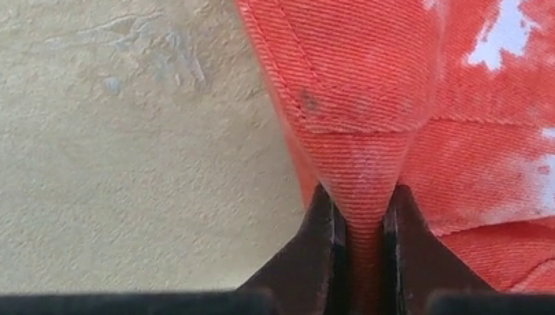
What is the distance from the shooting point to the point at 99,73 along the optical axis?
157 millimetres

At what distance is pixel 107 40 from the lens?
15.6cm

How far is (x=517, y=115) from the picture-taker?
16.8cm

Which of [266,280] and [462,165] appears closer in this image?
[266,280]

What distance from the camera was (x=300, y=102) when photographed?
0.129m

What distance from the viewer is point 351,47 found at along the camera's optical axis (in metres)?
0.132

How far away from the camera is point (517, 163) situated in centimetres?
17.0

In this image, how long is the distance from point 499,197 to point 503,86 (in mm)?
33

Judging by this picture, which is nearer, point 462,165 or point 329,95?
point 329,95

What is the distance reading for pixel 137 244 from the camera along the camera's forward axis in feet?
0.541

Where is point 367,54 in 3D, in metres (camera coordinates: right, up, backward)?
(0.020, 0.023, -0.132)

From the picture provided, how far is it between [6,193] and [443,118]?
11.3 centimetres

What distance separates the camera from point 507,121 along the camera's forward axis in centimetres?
16.8

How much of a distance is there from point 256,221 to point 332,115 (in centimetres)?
5.4

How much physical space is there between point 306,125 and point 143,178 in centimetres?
5.5

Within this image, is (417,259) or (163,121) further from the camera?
(163,121)

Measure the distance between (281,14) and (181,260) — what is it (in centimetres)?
7.4

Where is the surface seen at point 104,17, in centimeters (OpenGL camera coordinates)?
(-4.3, 3.6, -15.6)

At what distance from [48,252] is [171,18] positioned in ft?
0.217

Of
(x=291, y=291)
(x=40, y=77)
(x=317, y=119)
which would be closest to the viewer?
(x=291, y=291)

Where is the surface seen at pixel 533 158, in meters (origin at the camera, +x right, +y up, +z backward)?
(0.077, -0.001, -0.170)

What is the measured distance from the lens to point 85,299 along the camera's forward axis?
0.124 ft

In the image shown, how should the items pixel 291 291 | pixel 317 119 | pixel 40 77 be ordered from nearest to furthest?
pixel 291 291 → pixel 317 119 → pixel 40 77
